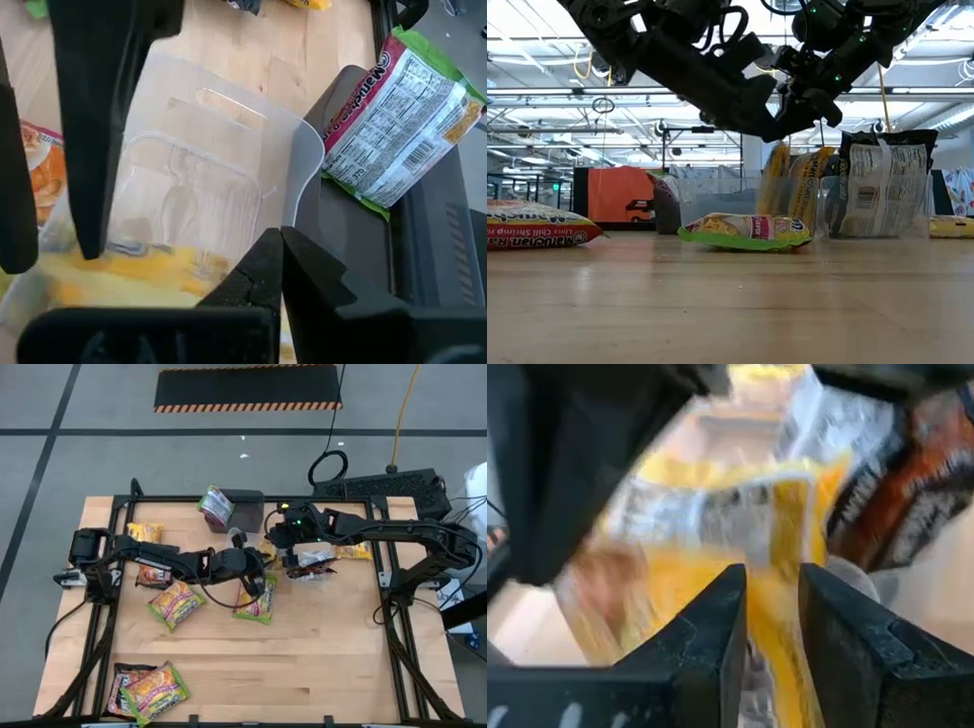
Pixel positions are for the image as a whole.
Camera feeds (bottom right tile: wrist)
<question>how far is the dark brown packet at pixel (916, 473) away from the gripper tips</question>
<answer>0.085 meters.</answer>
